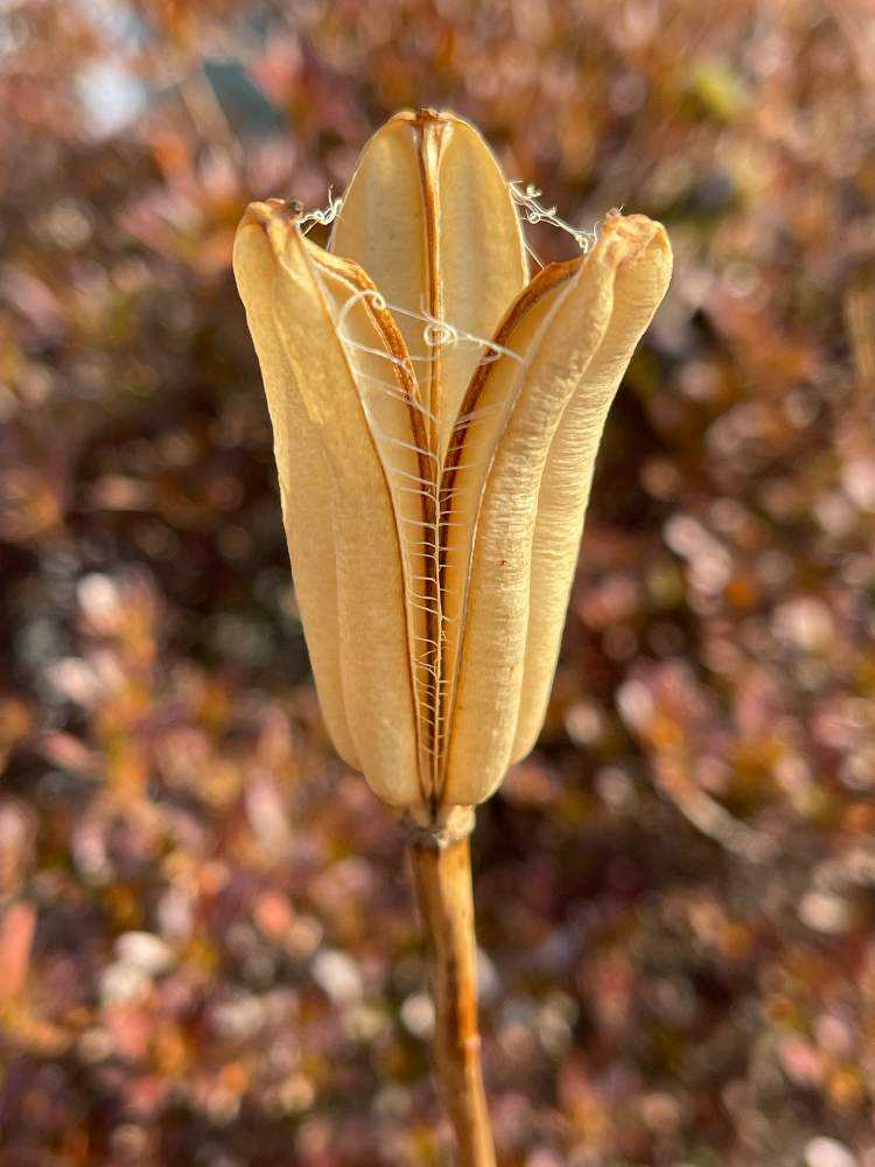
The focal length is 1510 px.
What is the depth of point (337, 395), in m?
0.101
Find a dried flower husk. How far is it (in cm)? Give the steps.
Location: (439, 449)
Endpoints: (433, 823), (445, 117)
Size in pixels = sqrt((445 - 433)**2 + (823 - 117)**2) = 706 px
Actual size ~ 5.1 cm
Depth = focal length * actual size / size in pixels = 1510 * 5.1 / 706 = 10.9 cm
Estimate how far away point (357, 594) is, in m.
0.109
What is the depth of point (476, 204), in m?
0.119
